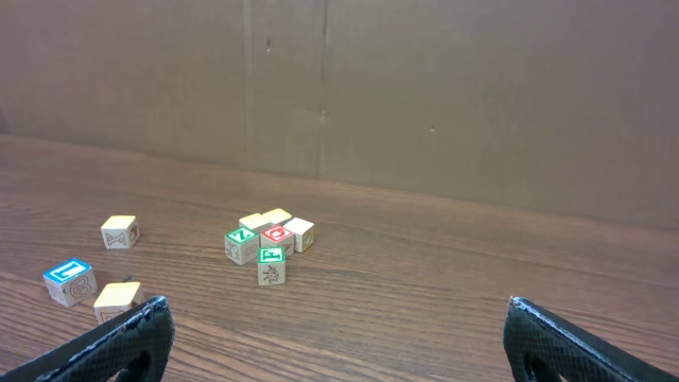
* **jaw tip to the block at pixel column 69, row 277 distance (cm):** 35.7
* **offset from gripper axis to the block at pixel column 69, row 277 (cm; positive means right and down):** (-26.3, 14.5)
